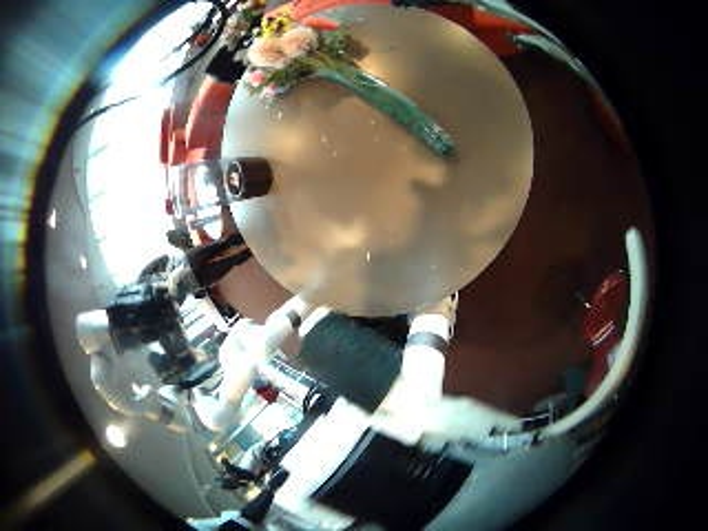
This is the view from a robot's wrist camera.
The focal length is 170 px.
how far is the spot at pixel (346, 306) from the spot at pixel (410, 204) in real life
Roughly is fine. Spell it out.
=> thirty-three centimetres
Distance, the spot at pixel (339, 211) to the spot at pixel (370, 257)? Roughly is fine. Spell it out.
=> twelve centimetres
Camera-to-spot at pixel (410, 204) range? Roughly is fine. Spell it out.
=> twenty-eight centimetres
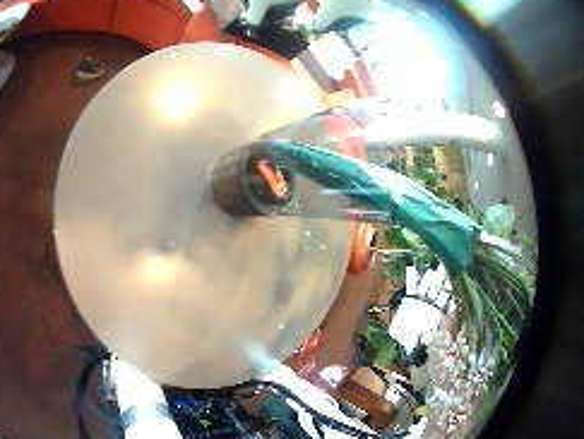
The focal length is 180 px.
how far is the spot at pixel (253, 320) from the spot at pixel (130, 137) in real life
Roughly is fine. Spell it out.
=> forty-four centimetres
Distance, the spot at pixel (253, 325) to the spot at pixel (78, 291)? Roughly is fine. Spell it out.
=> thirty-seven centimetres
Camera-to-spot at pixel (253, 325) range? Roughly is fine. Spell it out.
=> thirty-eight centimetres
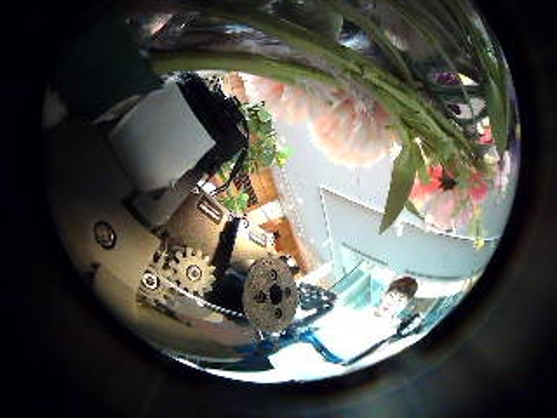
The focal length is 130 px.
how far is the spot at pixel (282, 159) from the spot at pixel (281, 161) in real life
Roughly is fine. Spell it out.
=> four centimetres
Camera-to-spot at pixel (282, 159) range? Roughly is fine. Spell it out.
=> two hundred fourteen centimetres
